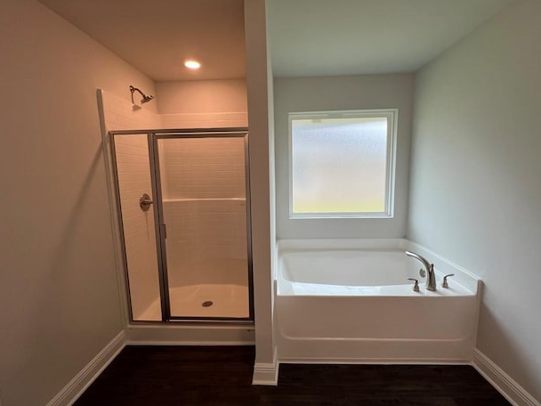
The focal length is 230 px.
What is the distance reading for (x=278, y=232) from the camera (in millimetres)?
2660

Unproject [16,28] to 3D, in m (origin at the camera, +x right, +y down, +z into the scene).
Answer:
(-1.25, -0.86, 1.16)

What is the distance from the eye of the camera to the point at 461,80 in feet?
5.58

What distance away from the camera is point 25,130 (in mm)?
1187

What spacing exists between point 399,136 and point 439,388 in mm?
2098

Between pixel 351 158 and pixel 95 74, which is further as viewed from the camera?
pixel 351 158

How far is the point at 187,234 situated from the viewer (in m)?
2.48

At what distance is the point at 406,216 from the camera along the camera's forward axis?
8.21 feet

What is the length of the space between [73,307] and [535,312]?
2.65 metres

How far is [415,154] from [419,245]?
0.91 meters

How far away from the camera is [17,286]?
3.78ft

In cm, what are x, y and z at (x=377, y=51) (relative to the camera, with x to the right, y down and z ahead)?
(86, -121, 184)

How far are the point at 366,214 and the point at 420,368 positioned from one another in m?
1.42

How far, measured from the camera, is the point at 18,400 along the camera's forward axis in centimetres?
116

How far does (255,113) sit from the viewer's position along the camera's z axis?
1.29m

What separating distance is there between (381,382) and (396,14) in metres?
2.29

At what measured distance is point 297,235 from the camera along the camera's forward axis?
8.61 ft

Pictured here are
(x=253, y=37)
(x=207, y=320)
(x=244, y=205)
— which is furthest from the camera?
(x=244, y=205)

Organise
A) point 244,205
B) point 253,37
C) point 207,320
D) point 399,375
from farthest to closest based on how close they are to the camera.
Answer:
point 244,205 > point 207,320 > point 399,375 > point 253,37

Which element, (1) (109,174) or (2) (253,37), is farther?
(1) (109,174)

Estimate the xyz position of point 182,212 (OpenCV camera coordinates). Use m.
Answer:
(-0.93, 0.10, 2.49)

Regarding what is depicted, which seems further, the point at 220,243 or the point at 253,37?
the point at 220,243

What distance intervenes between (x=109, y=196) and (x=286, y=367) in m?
1.80
